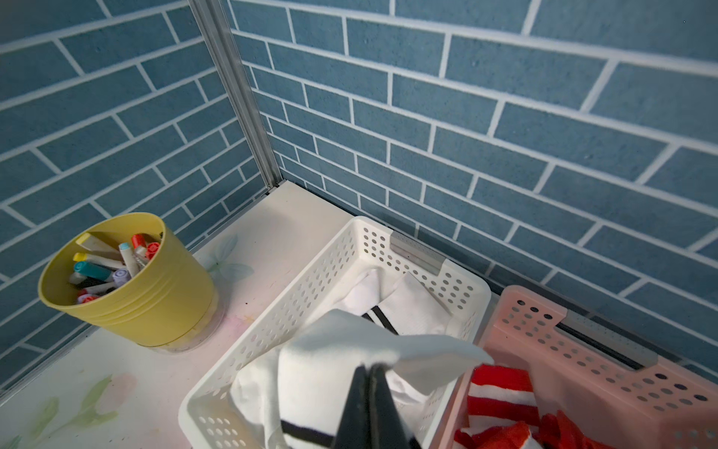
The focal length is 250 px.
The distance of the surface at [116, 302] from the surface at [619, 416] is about 56.3 cm.
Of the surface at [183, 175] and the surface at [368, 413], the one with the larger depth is the surface at [183, 175].
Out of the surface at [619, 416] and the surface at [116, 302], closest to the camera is the surface at [116, 302].
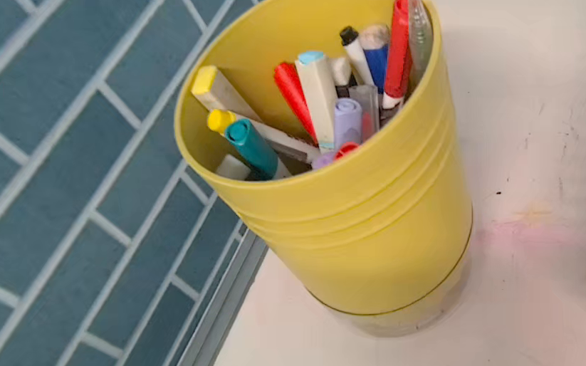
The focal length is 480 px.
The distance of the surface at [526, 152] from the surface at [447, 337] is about 13.9 cm.
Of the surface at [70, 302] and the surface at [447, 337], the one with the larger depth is the surface at [70, 302].
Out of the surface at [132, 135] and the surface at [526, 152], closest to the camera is the surface at [526, 152].
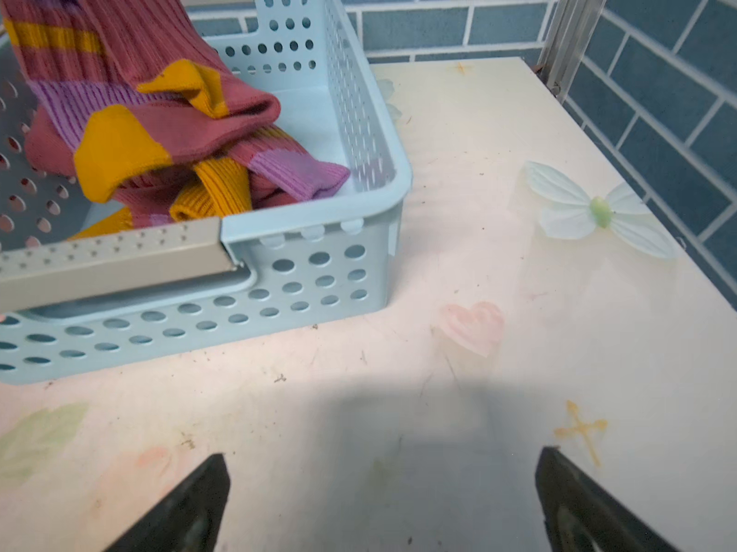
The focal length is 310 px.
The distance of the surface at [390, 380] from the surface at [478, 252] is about 10.4 cm.
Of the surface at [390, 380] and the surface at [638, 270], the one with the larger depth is the surface at [638, 270].
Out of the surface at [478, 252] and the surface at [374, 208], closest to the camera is the surface at [374, 208].
